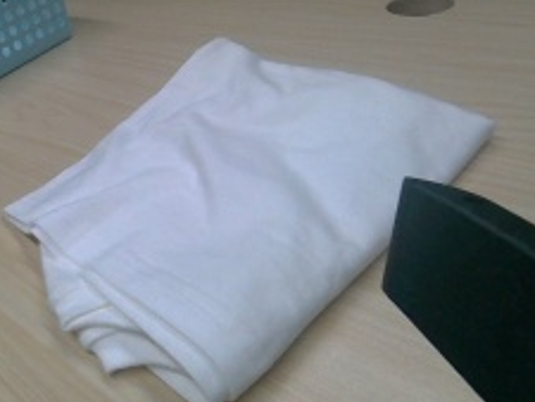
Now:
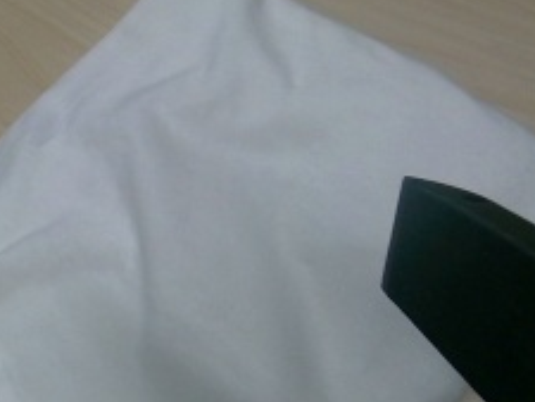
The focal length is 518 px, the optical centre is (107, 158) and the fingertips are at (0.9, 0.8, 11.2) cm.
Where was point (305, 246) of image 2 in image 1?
[305, 159]
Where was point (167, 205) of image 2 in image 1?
[214, 151]
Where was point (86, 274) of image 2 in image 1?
[164, 191]
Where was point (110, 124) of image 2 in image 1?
[171, 124]
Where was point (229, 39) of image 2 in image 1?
[239, 79]
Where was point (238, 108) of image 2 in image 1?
[251, 106]
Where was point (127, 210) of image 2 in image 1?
[188, 159]
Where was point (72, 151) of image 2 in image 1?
[145, 142]
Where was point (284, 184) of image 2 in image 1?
[286, 136]
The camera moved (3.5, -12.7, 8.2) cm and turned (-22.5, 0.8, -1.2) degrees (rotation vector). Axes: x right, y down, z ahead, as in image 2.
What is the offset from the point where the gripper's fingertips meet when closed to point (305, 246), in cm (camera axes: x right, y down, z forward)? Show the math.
Match in image 1: (305, 159)
Lens distortion: small
Without the rotation = (305, 159) rotated by (22.5, -0.8, 1.2) degrees = (314, -50)
Parallax in y = -50 − 246 = -296 px
Pixels from centre = -50 − 158 = -208 px
Depth = (focal length × move down − pixels from centre × move ahead) ÷ parallax = (518 × (-12.7) − (-208) × 8.2) ÷ (-296) = (-6578.6 − (-1705.6)) ÷ (-296) = -4873 ÷ (-296) = 16.5 cm
Right of the camera = (x − centre x) × depth ÷ focal length = (305 − 107) × 16.5 ÷ 518 = 6.3 cm
Down from the camera = (y − centre y) × depth ÷ focal length = (246 − 158) × 16.5 ÷ 518 = 2.8 cm
From the fingertips = (right, down, depth) − fingertips = (6.3, 2.8, 16.5) − (0.9, 0.8, 11.2) = (5.4, 2.0, 5.3) cm
If I closed now, would that point be between the fingertips? no
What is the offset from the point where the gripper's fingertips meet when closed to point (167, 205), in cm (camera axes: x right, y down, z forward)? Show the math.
Match in image 1: (214, 151)
Lens distortion: small
Without the rotation = (214, 151) rotated by (22.5, -0.8, 1.2) degrees = (218, -62)
Parallax in y = -62 − 205 = -267 px
Pixels from centre = -62 − 158 = -220 px
Depth = (focal length × move down − pixels from centre × move ahead) ÷ parallax = (518 × (-12.7) − (-220) × 8.2) ÷ (-267) = (-6578.6 − (-1804)) ÷ (-267) = -4774.6 ÷ (-267) = 17.9 cm
Right of the camera = (x − centre x) × depth ÷ focal length = (167 − 107) × 17.9 ÷ 518 = 2.1 cm
Down from the camera = (y − centre y) × depth ÷ focal length = (205 − 158) × 17.9 ÷ 518 = 1.6 cm
From the fingertips = (right, down, depth) − fingertips = (2.1, 1.6, 17.9) − (0.9, 0.8, 11.2) = (1.2, 0.8, 6.7) cm
If I closed now, would that point be between the fingertips? no
